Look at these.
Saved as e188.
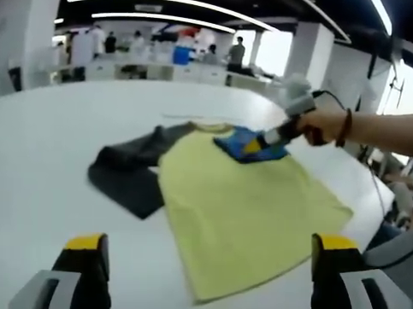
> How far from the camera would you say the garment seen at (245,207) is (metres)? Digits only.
0.284
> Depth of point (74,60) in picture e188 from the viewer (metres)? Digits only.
1.592
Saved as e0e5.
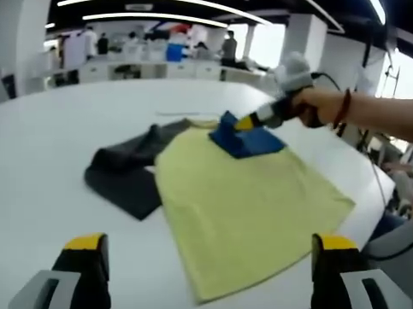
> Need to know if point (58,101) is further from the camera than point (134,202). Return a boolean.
true
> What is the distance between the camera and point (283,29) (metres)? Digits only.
4.037
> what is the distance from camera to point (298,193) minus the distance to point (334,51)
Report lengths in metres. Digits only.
-3.053
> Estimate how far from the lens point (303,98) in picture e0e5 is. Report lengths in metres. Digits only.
0.278
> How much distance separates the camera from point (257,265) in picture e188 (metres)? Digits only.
0.194
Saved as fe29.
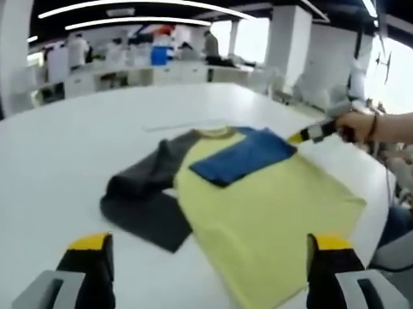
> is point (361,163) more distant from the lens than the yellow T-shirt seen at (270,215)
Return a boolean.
true
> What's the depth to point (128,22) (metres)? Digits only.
4.599
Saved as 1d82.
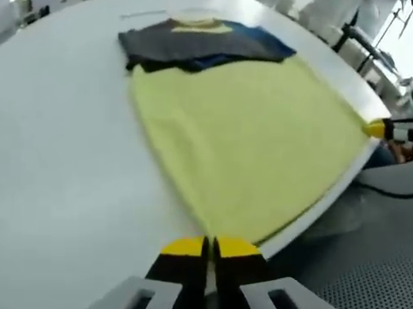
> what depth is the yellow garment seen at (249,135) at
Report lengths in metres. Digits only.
0.188
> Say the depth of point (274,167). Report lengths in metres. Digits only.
0.171
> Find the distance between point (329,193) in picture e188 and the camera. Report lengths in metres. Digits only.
0.355
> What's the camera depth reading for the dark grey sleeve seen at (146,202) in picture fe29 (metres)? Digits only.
0.272
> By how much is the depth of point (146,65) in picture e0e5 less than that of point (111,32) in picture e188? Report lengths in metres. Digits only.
0.621
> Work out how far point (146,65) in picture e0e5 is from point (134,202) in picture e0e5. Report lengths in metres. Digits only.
4.603
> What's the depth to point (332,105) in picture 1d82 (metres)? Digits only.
0.267
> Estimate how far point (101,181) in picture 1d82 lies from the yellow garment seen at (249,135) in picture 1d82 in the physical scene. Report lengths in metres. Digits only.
0.153
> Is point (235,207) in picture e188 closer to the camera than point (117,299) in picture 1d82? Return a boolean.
false
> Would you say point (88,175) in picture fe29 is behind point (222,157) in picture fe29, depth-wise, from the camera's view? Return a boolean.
false
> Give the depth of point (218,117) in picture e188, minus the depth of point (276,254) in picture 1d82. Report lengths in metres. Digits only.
0.498
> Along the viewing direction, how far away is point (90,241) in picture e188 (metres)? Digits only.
0.080
